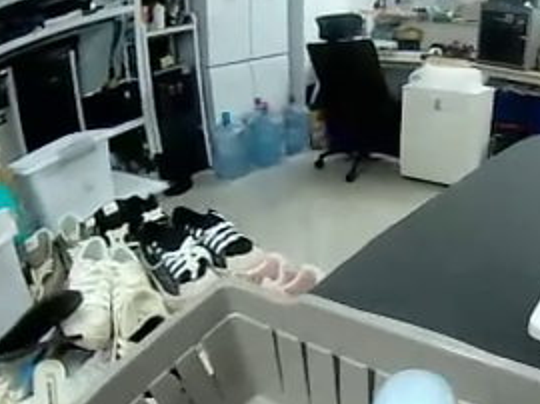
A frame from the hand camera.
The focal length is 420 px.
The spot at x=197, y=119 has a depth from the camera of 3.3 meters.
The photo places the spot at x=123, y=313 at a depth of 0.6 meters.
From the spot at x=361, y=69 to the spot at x=197, y=119 it is 1.4 meters.
In camera coordinates, the spot at x=361, y=69 has a depth of 2.4 meters.
The spot at x=529, y=3 sits 2.3 meters from the camera.
